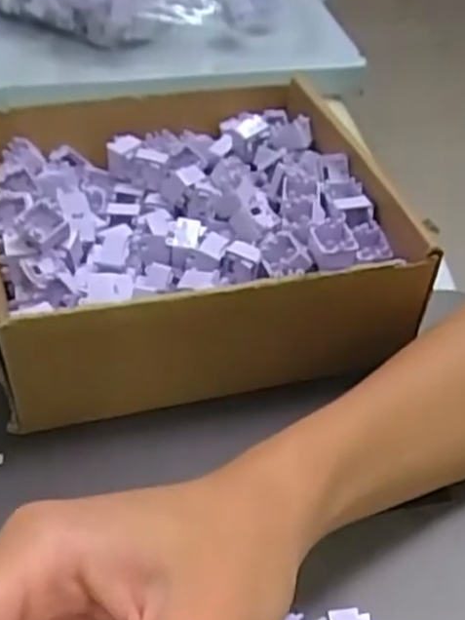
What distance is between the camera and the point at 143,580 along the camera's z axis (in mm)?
190

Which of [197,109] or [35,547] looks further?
[197,109]

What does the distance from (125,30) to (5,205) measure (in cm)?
25.1

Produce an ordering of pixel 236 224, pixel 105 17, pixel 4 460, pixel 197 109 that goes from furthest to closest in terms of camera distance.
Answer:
1. pixel 105 17
2. pixel 197 109
3. pixel 236 224
4. pixel 4 460

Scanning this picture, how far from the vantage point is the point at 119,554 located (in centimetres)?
18.9

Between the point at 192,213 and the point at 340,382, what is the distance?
141 mm

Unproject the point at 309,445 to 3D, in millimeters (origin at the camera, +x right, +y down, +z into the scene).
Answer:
(26, 45, 249)

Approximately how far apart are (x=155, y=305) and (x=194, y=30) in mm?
373

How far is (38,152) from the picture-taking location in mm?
468

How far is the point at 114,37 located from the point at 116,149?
172mm

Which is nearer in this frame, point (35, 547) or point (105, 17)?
point (35, 547)

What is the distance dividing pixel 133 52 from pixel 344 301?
1.161 feet

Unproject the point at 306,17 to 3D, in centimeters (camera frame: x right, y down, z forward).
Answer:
(6.0, -23.4, 63.0)

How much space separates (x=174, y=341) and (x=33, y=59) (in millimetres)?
391

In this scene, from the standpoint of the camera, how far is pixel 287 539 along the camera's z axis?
21.4cm

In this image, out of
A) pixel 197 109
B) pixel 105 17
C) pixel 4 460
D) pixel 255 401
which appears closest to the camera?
pixel 4 460

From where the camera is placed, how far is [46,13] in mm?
618

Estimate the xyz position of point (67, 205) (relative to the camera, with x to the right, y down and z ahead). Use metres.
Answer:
(-0.090, -0.057, 0.427)

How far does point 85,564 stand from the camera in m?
0.185

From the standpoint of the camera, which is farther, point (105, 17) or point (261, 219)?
point (105, 17)

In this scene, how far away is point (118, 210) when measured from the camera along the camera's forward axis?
457 millimetres

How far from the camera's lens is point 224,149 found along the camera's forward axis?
474mm

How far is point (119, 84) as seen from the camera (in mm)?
590
